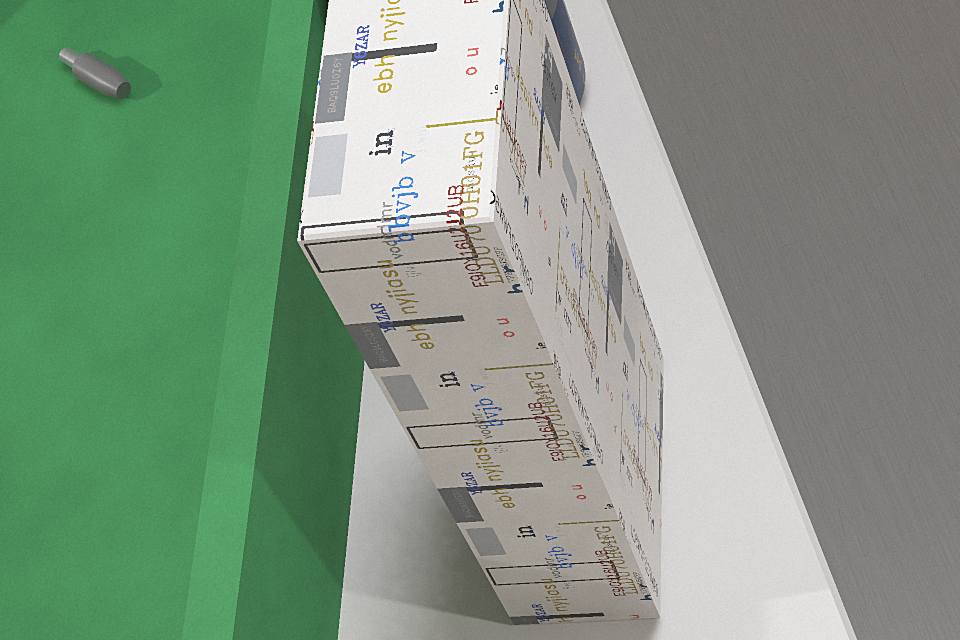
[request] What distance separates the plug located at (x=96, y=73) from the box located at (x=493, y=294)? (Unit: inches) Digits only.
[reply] 13
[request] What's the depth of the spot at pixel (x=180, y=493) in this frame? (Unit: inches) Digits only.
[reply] 24
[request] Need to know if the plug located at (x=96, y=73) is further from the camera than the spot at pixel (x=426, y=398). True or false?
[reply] True
